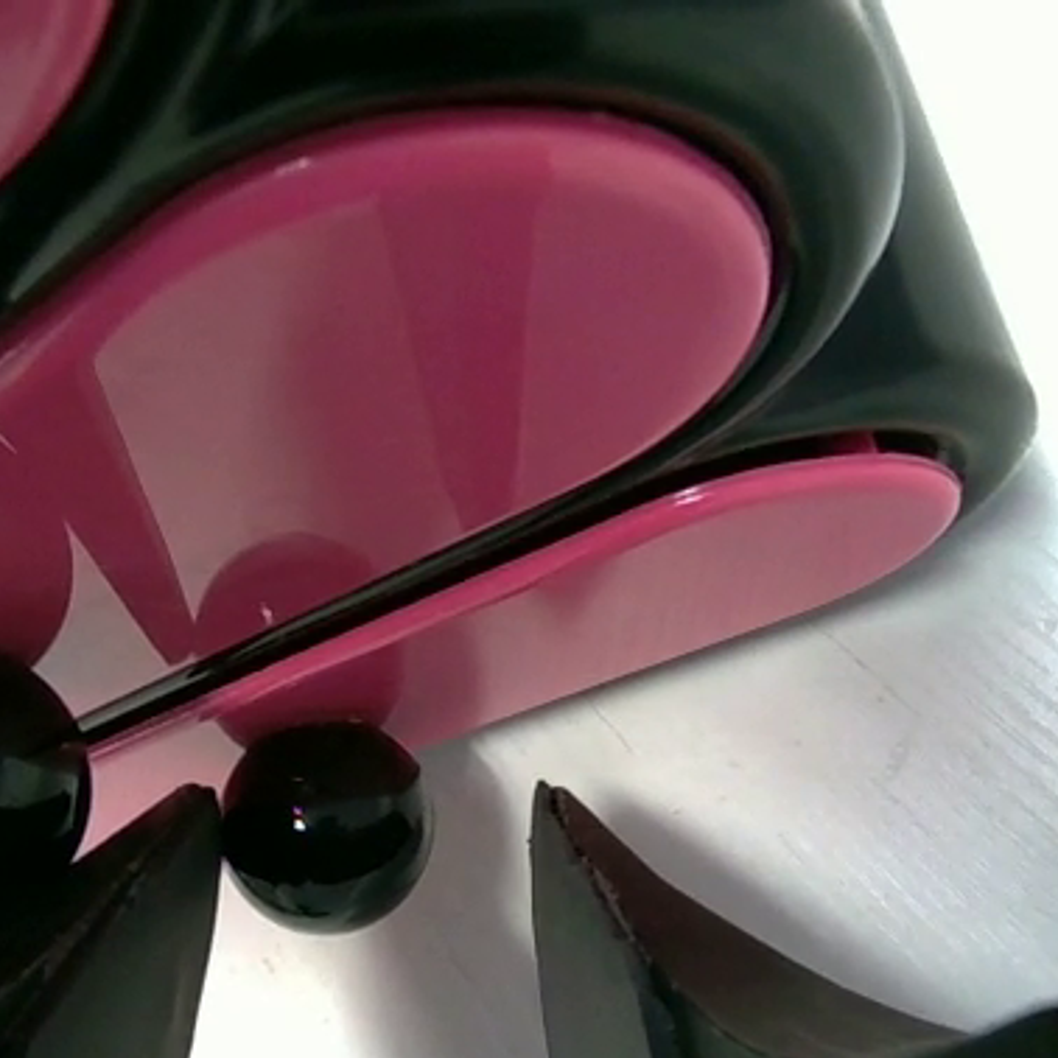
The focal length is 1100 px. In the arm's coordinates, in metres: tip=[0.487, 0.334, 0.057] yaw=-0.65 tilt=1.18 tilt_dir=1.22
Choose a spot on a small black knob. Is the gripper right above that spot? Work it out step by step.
Small black knob: at (323, 824)
Spot straight below the gripper: (374, 810)
Offset right in the picture: about 0.004 m
Offset up in the picture: about -0.003 m
Picture right, in the arm's axes = (cos(yaw), sin(yaw)) = (cos(-0.65), sin(-0.65)) = (0.796, -0.605)
Picture up, in the arm's axes = (-sin(yaw), cos(yaw)) = (0.605, 0.796)
Move = offset right * picture right + offset up * picture up = 0.004 * (0.796, -0.605) + (-0.003) * (0.605, 0.796) = (0.001, -0.005) m
New position = tip + move = (0.487, 0.334) + (0.001, -0.005) = (0.488, 0.329) m
Distance to move = sqrt(0.001^2 + (-0.005)^2) = 0.005 m
Lined up (within 0.02 m)? 0.005 < 0.02, so yes
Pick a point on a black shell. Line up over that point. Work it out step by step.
Black shell: at (866, 169)
Spot straight below the gripper: (374, 810)
Offset right in the picture: about 0.079 m
Offset up in the picture: about 0.033 m
Picture right, in the arm's axes = (cos(yaw), sin(yaw)) = (cos(-0.65), sin(-0.65)) = (0.796, -0.605)
Picture up, in the arm's axes = (-sin(yaw), cos(yaw)) = (0.605, 0.796)
Move = offset right * picture right + offset up * picture up = 0.079 * (0.796, -0.605) + 0.033 * (0.605, 0.796) = (0.083, -0.022) m
New position = tip + move = (0.487, 0.334) + (0.083, -0.022) = (0.570, 0.312) m
Distance to move = sqrt(0.083^2 + (-0.022)^2) = 0.086 m
Lined up before the move (within 0.02 m)? 0.086 >= 0.02, so no
